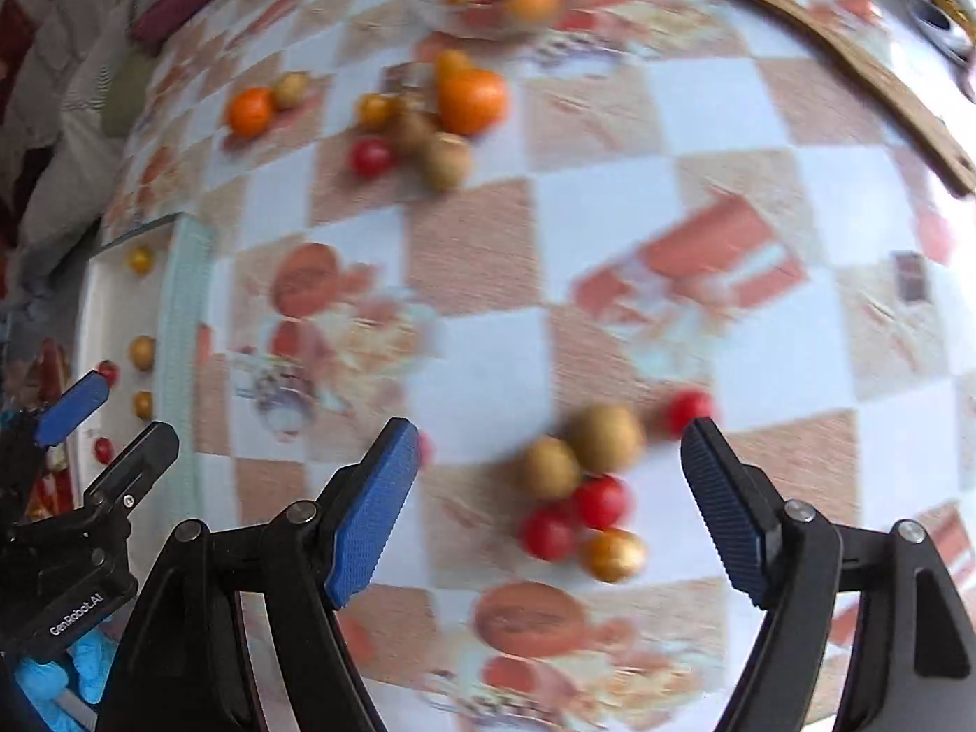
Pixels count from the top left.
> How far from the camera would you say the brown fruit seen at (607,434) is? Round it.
15 centimetres
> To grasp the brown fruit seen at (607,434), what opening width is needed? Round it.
3 centimetres
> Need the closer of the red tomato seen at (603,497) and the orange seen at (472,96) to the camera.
the red tomato
